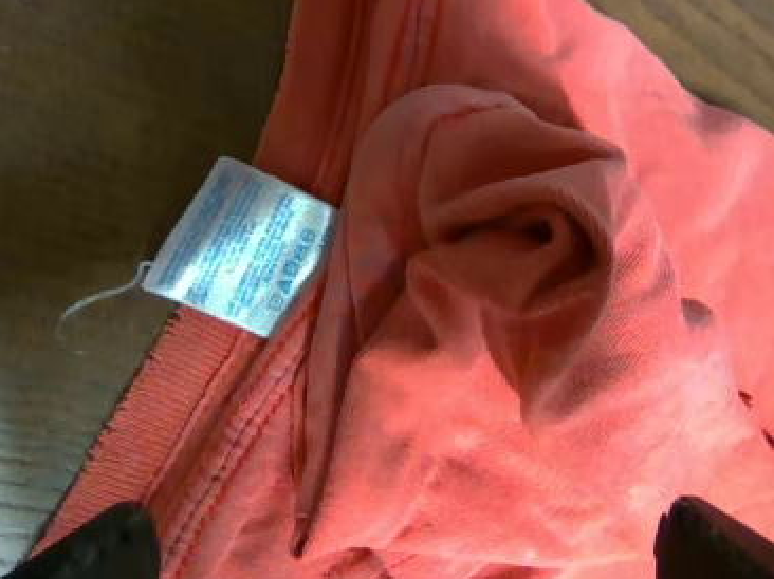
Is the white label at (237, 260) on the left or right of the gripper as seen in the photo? left
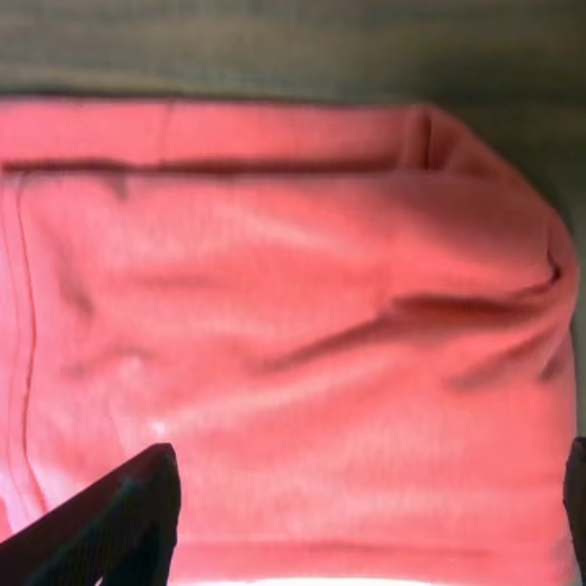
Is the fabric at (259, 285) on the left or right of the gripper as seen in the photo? left
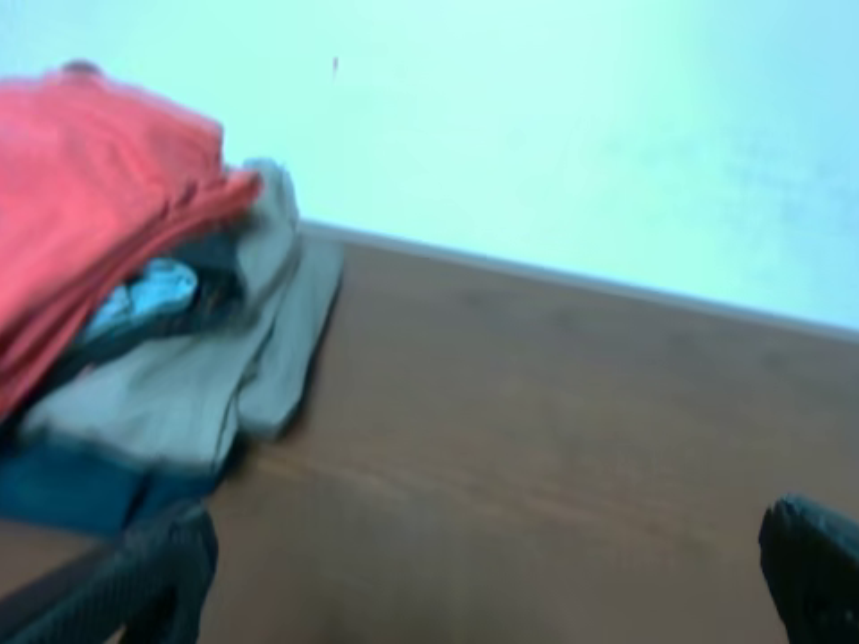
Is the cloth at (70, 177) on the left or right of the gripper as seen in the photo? left
